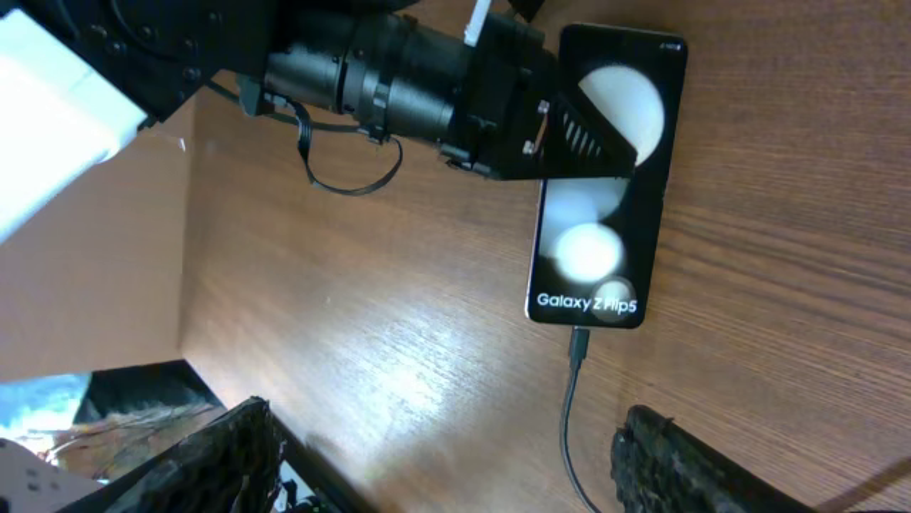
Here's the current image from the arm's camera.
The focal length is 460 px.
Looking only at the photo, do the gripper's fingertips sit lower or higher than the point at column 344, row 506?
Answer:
Higher.
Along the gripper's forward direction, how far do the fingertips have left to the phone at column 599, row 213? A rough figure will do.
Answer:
18 centimeters.
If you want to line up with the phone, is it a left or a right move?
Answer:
Right.
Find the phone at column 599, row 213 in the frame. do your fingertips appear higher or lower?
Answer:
Lower.
